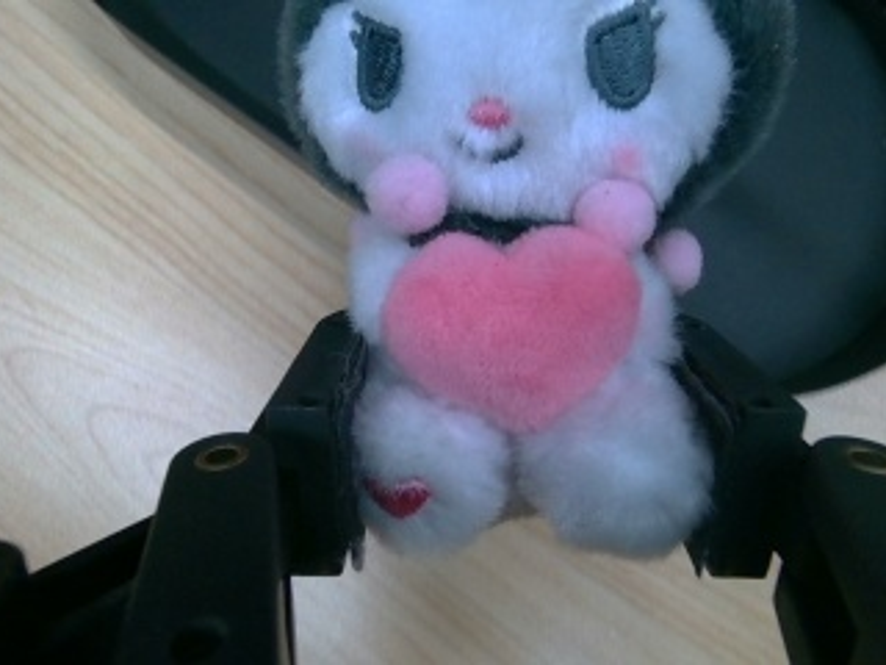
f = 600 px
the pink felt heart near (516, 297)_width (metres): 0.03
